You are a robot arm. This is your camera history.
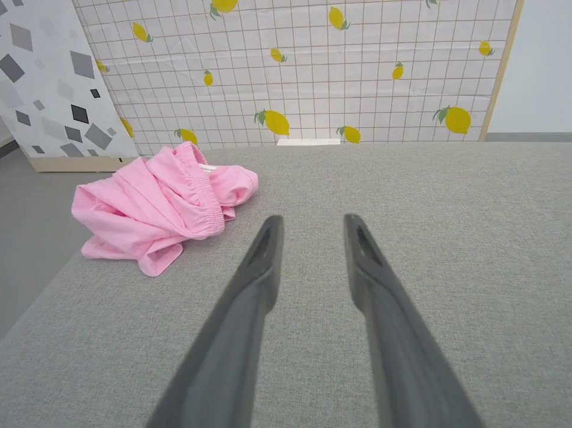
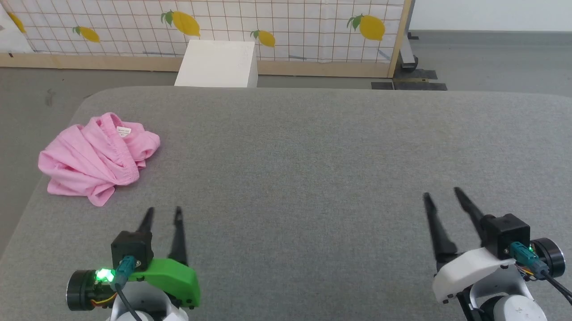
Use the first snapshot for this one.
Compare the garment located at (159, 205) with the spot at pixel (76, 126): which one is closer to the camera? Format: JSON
{"value": "garment located at (159, 205)"}
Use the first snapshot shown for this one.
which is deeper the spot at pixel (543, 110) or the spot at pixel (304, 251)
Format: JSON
{"value": "spot at pixel (543, 110)"}
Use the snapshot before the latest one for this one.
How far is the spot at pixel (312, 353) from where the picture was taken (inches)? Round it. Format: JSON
{"value_in": 9}
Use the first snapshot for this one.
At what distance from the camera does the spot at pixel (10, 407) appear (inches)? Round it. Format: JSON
{"value_in": 9}
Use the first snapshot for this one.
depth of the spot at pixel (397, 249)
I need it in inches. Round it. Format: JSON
{"value_in": 11}
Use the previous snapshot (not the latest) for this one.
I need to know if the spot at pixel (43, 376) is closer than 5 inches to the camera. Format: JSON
{"value": false}
